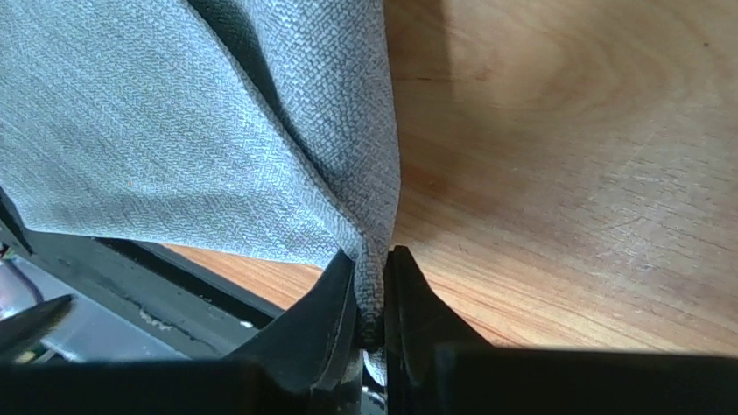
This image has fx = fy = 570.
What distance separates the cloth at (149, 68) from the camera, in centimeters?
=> It's about 15.6 centimeters away.
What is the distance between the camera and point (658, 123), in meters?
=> It's about 0.098 meters away.
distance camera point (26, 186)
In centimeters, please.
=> The depth is 24.7 centimeters.
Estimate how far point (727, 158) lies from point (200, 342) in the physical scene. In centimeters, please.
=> My estimate is 32.7 centimeters.
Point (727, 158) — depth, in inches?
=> It's about 3.8 inches away.
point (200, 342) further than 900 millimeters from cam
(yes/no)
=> no
